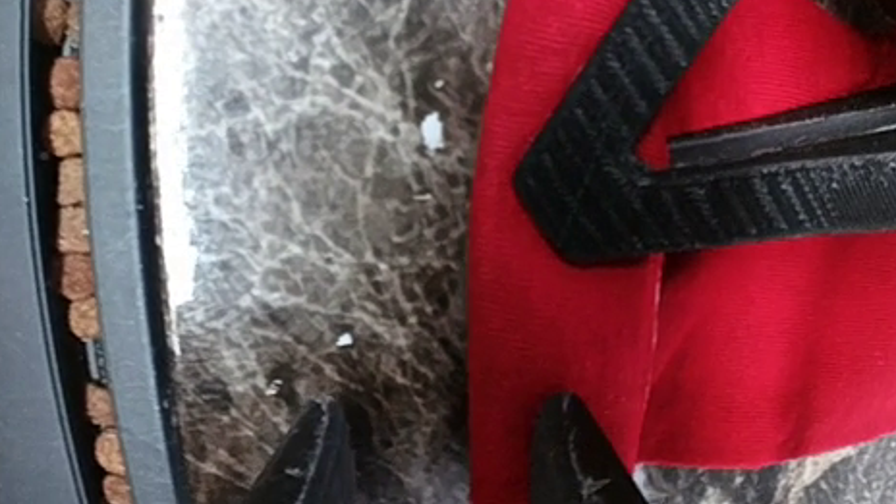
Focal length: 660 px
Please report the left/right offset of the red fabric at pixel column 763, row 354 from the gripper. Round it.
5 cm right
